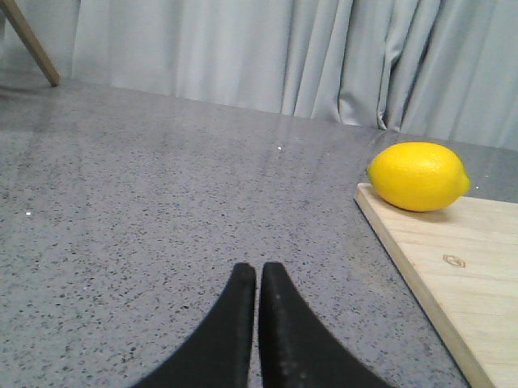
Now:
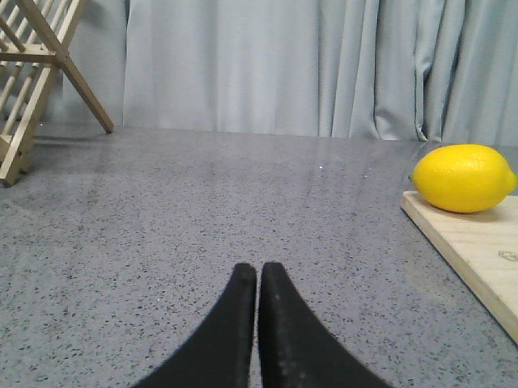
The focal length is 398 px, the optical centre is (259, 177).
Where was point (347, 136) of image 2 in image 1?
[309, 116]
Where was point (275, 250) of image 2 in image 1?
[221, 238]
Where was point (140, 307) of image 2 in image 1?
[62, 296]
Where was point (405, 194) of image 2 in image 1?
[359, 186]
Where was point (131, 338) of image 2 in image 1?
[47, 332]
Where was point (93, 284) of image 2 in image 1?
[11, 265]
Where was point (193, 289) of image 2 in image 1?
[125, 278]
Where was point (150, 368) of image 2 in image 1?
[65, 370]
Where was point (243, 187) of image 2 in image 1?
[195, 162]
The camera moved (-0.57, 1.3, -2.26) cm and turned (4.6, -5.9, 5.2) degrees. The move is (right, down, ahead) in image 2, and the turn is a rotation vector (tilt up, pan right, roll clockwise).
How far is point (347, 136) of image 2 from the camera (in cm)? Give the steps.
Same point in image 1: (309, 116)
Lens distortion: small
Without the rotation = (309, 116) rotated by (-4.6, 5.9, -5.2) degrees = (346, 141)
Parallax in y = 141 − 136 = 5 px, too small to triangulate
Estimated depth ≈ 77.3 cm
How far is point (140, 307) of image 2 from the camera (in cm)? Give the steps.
Same point in image 1: (62, 296)
Lens distortion: small
Without the rotation = (62, 296) rotated by (-4.6, 5.9, -5.2) degrees = (119, 341)
Parallax in y = 341 − 307 = 34 px
Pixels from centre = 341 − 177 = 164 px
Depth = (focal length × move down − pixels from centre × move ahead) ÷ parallax = (398 × 1.3 − 164 × (-2.26)) ÷ 34 = (517.4 − (-370.64)) ÷ 34 = 888.04 ÷ 34 = 26.1 cm
